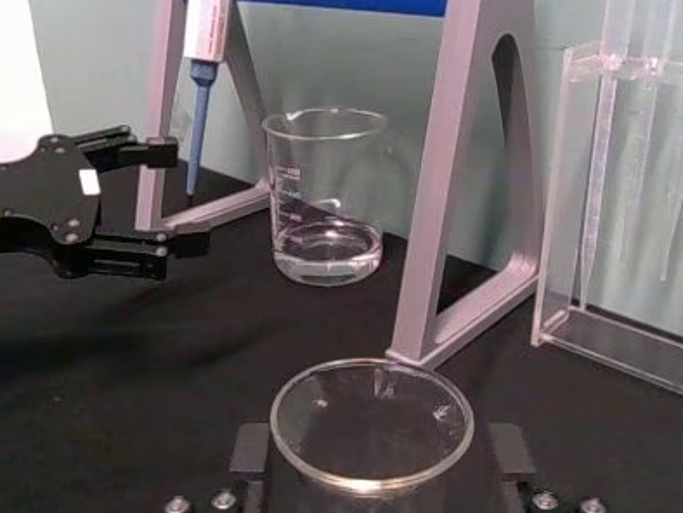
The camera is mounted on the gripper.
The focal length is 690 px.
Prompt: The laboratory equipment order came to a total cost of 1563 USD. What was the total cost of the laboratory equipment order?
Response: The total cost of the order was 1563 USD.

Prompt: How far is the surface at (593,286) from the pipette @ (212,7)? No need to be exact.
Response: 33 centimeters.

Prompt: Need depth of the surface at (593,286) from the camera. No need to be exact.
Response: 48 centimeters.

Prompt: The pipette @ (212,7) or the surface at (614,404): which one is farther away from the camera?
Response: The pipette @ (212,7).

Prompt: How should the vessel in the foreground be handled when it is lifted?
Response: Grip gently and keep it upright.

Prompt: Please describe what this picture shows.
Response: Black robotic grippers are positioned on a dark surface near glass beakers, a grey stand holding a pipette, and a transparent rack containing slender translucent tubes.

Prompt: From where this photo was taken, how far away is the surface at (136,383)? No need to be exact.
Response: 41 centimeters.

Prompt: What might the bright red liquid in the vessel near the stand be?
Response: The liquid is clear, not red.

